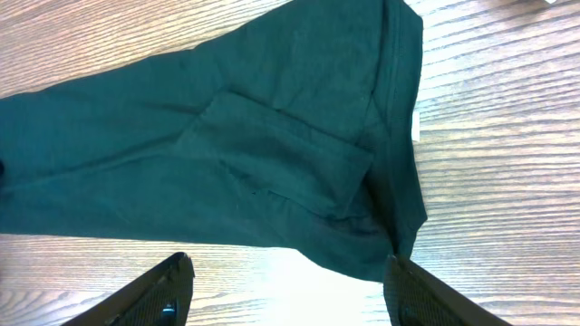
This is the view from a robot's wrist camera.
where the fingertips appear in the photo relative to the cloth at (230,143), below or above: Below
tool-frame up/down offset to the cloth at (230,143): Down: 4 centimetres
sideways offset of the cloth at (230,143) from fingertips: Left: 6 centimetres
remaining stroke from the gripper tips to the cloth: 21 centimetres
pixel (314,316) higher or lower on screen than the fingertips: Lower
